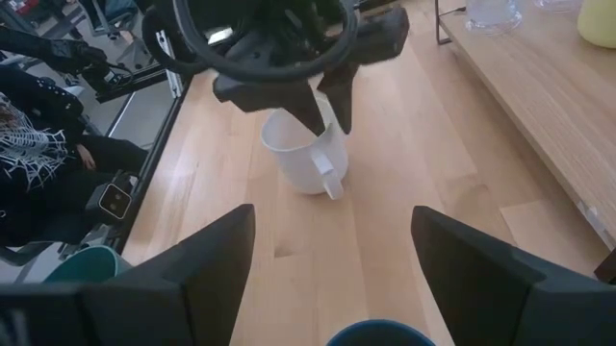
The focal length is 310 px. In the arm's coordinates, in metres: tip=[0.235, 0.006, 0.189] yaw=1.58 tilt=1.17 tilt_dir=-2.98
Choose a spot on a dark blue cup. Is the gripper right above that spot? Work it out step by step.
Dark blue cup: pixel (372, 332)
Going straight down, the gripper lands at: (381, 318)
Error right in the image ≈ -0.007 m
Error up in the image ≈ -0.004 m
Image right, in the arm's axes = (cos(yaw), sin(yaw)) = (cos(1.58), sin(1.58)) = (-0.009, 1.000)
Image up, in the arm's axes = (-sin(yaw), cos(yaw)) = (-1.000, -0.009)
Move = error right × image right + error up × image up = -0.007 × (-0.009, 1.000) + (-0.004) × (-1.000, -0.009) = (0.004, -0.007) m
New position = tip + move = (0.235, 0.006) + (0.004, -0.007) = (0.239, -0.001) m
Distance to move = √(0.004² + (-0.007)²) = 0.008 m
Lined up (within 0.02 m)? 0.008 < 0.02, so yes
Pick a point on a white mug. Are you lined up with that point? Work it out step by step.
White mug: pixel (311, 155)
Going straight down, the gripper lands at: (381, 318)
Error right in the image ≈ -0.049 m
Error up in the image ≈ 0.179 m
Image right, in the arm's axes = (cos(yaw), sin(yaw)) = (cos(1.58), sin(1.58)) = (-0.009, 1.000)
Image up, in the arm's axes = (-sin(yaw), cos(yaw)) = (-1.000, -0.009)
Move = error right × image right + error up × image up = -0.049 × (-0.009, 1.000) + 0.179 × (-1.000, -0.009) = (-0.179, -0.051) m
New position = tip + move = (0.235, 0.006) + (-0.179, -0.051) = (0.056, -0.045) m
Distance to move = √((-0.179)² + (-0.051)²) = 0.186 m
Lined up (within 0.02 m)? 0.186 ≥ 0.02, so no
